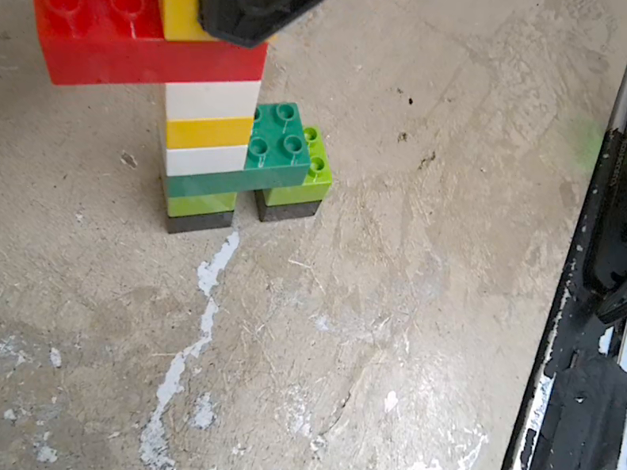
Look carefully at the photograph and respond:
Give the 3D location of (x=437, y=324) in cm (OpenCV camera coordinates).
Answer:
(7.3, 4.9, 30.0)

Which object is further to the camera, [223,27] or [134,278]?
[134,278]

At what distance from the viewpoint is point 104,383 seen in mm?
249

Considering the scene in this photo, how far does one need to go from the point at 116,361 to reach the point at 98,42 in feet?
0.48

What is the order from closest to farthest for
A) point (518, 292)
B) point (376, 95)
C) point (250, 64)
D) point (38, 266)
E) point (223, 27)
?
1. point (223, 27)
2. point (250, 64)
3. point (38, 266)
4. point (518, 292)
5. point (376, 95)

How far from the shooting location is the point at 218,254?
285 millimetres

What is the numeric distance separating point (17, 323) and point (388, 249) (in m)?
0.19

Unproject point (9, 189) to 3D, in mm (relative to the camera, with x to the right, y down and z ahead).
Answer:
(-144, -19, 272)

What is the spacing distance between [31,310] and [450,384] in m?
0.21

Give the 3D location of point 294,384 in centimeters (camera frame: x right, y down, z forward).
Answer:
(-0.9, 7.2, 26.9)

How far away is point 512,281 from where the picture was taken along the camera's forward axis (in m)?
0.32

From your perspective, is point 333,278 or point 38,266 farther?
point 333,278

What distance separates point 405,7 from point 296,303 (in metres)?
0.22

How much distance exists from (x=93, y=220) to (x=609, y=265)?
30.9 cm

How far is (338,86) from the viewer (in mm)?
343

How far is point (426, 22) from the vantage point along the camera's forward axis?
1.254 ft

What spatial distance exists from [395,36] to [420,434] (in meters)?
0.24

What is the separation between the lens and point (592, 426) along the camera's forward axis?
295mm

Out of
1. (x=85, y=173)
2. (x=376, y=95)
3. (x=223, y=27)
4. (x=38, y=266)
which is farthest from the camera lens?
(x=376, y=95)

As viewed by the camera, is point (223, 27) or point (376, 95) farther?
point (376, 95)

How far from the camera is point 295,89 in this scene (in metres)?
0.34

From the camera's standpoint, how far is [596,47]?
42.3cm

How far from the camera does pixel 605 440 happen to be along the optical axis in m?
0.29
